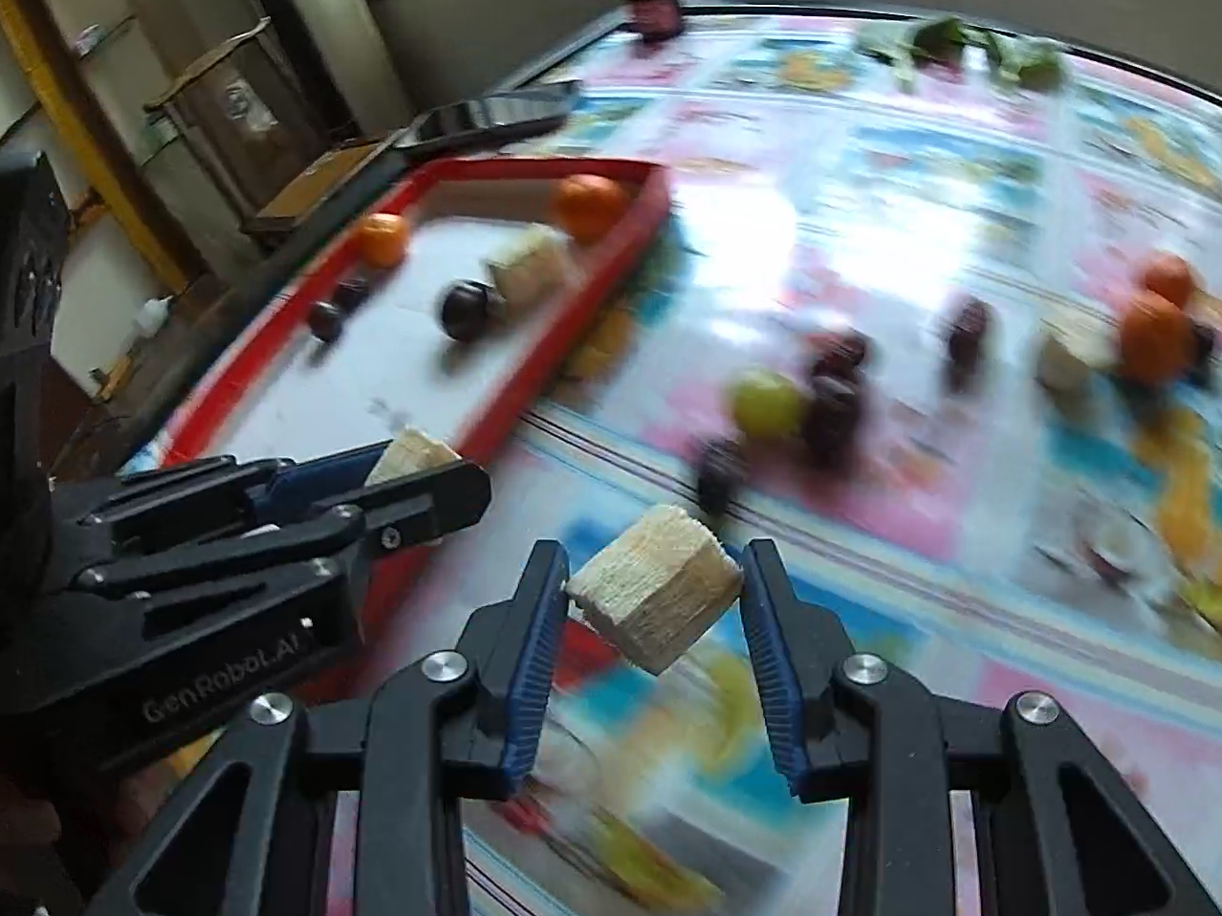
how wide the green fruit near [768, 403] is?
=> Width-wise, the green fruit near [768, 403] comes in at 0.027 meters.
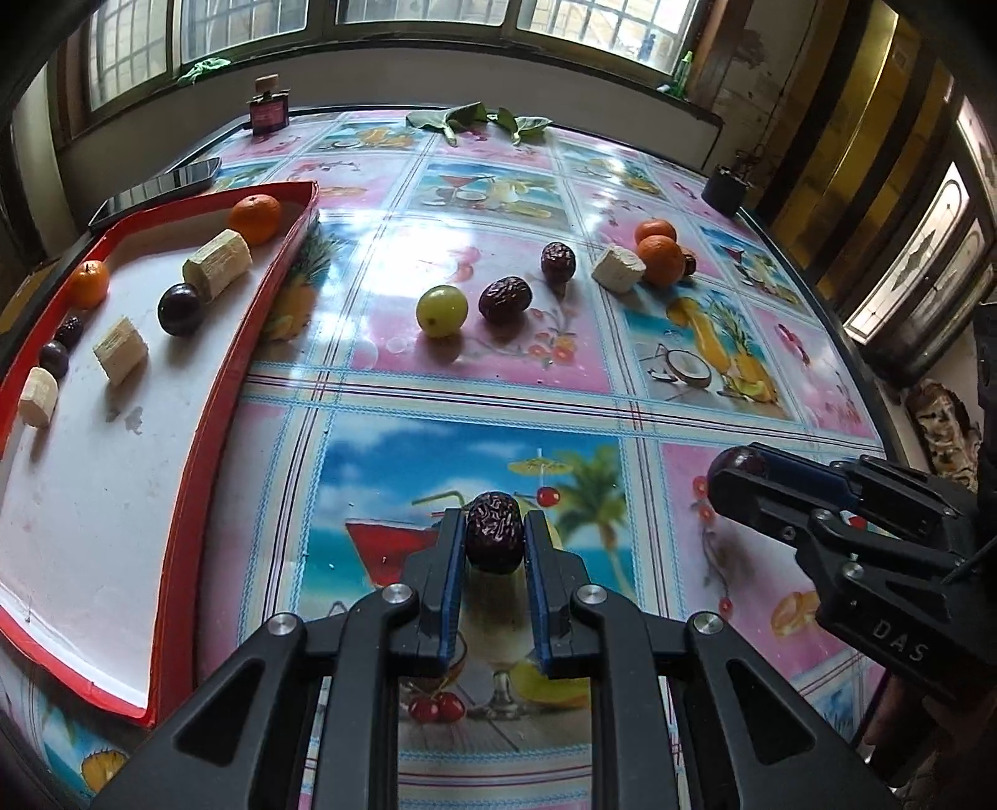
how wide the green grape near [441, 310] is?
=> Width-wise, the green grape near [441, 310] comes in at 0.024 meters.
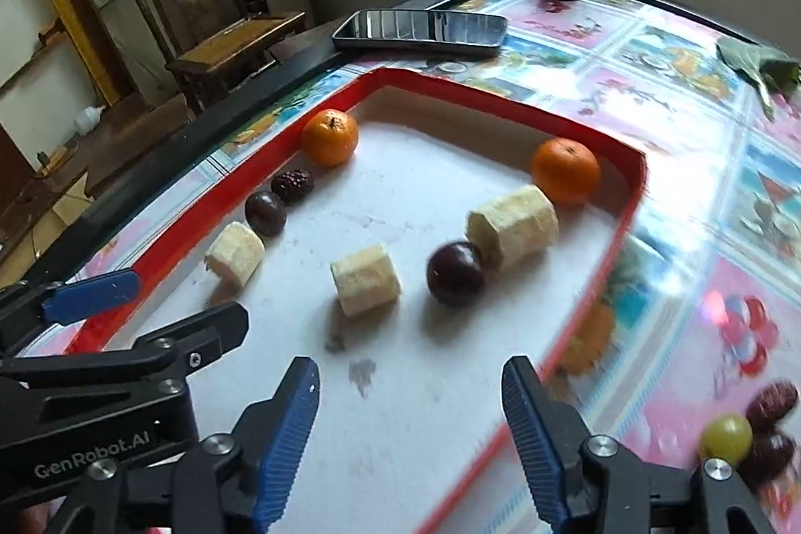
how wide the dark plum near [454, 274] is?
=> Width-wise, the dark plum near [454, 274] comes in at 0.025 meters.
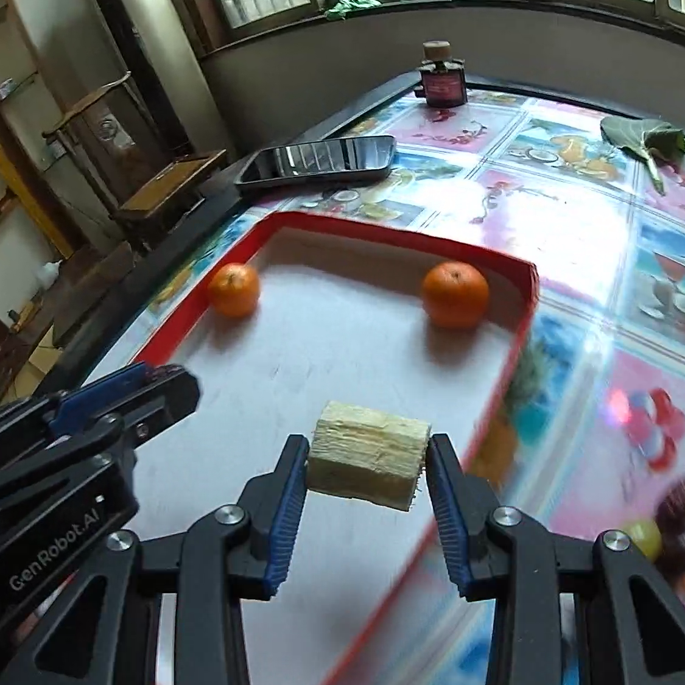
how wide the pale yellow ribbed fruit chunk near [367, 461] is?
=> Width-wise, the pale yellow ribbed fruit chunk near [367, 461] comes in at 0.033 meters.
